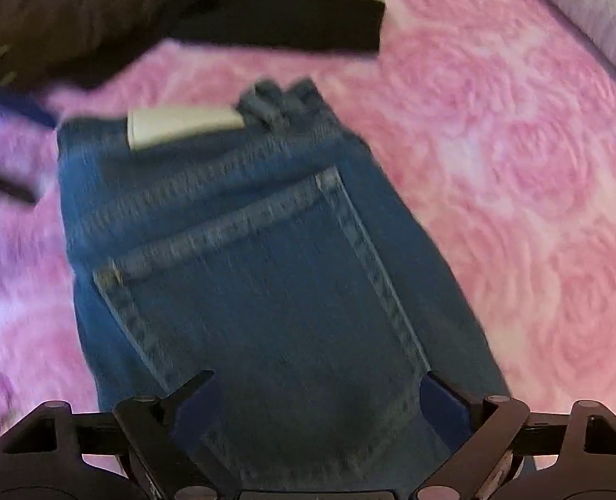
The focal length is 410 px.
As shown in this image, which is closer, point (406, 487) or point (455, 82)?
point (406, 487)

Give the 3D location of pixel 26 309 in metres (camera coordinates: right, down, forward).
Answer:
(-0.200, 0.038, 0.242)

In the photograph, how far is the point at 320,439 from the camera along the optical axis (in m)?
0.213

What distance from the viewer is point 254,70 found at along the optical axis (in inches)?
12.82

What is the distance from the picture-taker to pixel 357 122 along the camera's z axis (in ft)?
1.006

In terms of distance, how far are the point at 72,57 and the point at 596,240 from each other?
47.4 centimetres

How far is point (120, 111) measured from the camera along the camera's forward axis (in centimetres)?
31.2

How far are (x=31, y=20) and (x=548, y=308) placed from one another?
0.489 metres

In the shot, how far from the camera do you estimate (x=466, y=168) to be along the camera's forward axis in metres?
0.293

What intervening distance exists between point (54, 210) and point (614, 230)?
0.443 meters

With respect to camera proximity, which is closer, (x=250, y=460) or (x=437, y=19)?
(x=250, y=460)

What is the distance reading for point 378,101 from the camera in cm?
31.4

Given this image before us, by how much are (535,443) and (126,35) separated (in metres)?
0.415

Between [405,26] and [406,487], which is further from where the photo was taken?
[405,26]

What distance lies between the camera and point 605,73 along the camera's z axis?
337 millimetres

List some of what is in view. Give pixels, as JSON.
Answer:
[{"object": "jeans", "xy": [262, 272]}]

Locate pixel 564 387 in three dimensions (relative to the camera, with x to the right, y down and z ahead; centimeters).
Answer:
(17.7, 9.1, 23.3)

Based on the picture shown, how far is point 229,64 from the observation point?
32.8 centimetres
